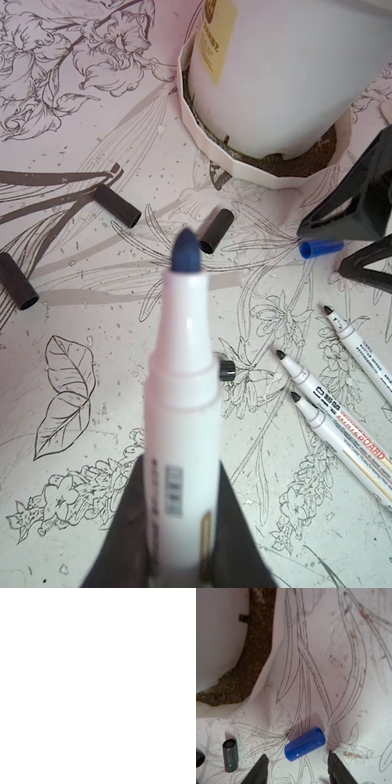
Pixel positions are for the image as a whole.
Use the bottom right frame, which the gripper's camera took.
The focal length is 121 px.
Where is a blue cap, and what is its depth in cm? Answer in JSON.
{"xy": [305, 743], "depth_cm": 9.5}
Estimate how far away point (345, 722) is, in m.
0.088
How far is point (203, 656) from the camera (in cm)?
6.1
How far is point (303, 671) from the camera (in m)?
0.084
